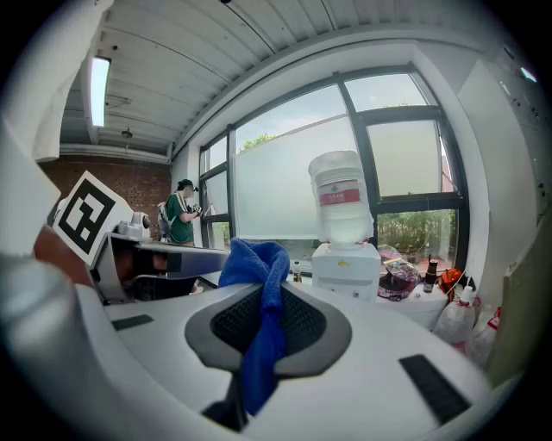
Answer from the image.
Tell me the distance from the viewpoint to pixel x=235, y=253. Roughly is fine. Tell me briefly. It's roughly 5 in from the lens.
Say which is nearer to the lens: the blue cloth seen at x=259, y=267 or pixel x=242, y=232. Tell me briefly. The blue cloth seen at x=259, y=267, I think.
Quick one: pixel x=304, y=228 or pixel x=264, y=251, which is farther out from the camera? Tell me briefly. The more distant is pixel x=304, y=228.
Looking at this photo, what's the depth of pixel x=319, y=247? Roughly is fine. Tell me briefly. About 27 in from the camera.
depth of pixel x=322, y=298
Roughly is fine. Tell me briefly. Pixel x=322, y=298 sits about 3 in away.
What is the depth value of pixel x=228, y=179? Roughly is fine. Tell me briefly. Looks like 73 in.
How far apart, point to point, are pixel x=235, y=253 and the blue cloth seen at x=259, y=267? Roughly is fine. Tell me briefly. The distance is about 1 in.
